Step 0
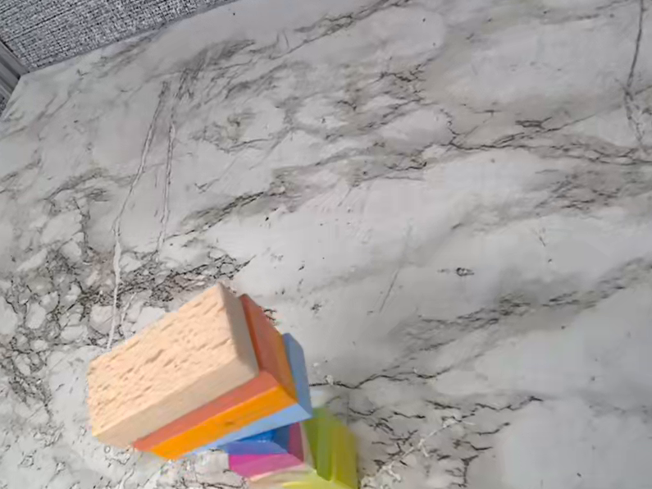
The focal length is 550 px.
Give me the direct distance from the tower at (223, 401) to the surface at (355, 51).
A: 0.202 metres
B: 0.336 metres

B

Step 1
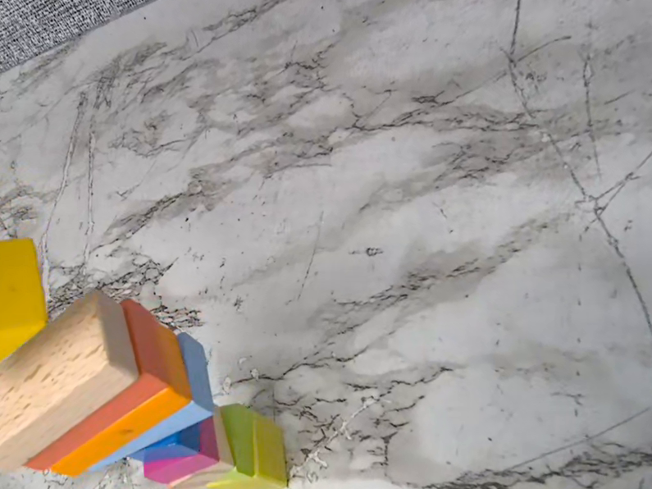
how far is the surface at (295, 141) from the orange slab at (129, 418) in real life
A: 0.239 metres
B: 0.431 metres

A

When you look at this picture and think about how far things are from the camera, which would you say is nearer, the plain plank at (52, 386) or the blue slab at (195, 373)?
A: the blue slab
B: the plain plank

B

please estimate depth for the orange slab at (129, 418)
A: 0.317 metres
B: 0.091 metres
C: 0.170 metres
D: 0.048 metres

C

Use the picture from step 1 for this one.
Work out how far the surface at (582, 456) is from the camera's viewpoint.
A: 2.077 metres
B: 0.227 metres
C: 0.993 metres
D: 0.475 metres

B

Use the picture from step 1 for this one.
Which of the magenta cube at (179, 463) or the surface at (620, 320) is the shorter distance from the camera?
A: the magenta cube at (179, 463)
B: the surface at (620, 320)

A

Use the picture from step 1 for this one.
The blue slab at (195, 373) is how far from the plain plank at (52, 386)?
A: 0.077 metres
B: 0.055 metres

B

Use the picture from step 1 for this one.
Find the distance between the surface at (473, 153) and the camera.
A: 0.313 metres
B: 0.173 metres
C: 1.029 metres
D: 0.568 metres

A

